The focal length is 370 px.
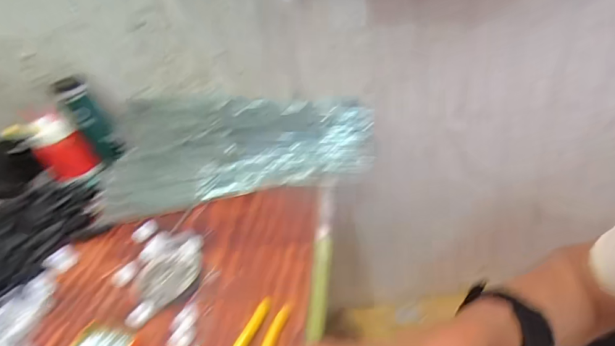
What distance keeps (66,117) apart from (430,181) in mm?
761

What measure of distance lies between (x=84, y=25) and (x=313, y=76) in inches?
17.01

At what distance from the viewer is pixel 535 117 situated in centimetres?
69.6

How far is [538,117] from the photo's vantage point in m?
0.70

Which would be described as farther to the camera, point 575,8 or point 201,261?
point 575,8

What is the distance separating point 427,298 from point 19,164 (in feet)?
3.49

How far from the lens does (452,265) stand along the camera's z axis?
3.294 ft

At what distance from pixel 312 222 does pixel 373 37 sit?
13.77 inches

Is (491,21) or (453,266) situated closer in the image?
(491,21)

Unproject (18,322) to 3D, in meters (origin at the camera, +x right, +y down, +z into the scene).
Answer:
(-0.366, 0.189, 0.466)

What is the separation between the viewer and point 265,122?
0.69m

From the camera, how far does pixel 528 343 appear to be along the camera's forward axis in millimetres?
278

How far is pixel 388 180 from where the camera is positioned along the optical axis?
2.751 ft

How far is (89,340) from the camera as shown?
418mm

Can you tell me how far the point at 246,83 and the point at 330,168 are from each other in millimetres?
287

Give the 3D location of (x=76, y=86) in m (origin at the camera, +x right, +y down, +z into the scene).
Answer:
(-0.428, -0.159, 0.682)

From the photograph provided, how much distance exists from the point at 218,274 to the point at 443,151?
1.736 ft

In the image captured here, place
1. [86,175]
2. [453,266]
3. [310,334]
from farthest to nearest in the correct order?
1. [453,266]
2. [86,175]
3. [310,334]

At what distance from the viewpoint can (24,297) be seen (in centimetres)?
50.1

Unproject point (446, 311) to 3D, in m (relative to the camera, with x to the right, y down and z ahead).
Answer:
(0.400, 0.396, 1.059)

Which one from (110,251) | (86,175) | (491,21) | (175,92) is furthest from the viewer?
(175,92)

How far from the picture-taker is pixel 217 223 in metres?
0.55

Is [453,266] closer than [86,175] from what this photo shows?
No
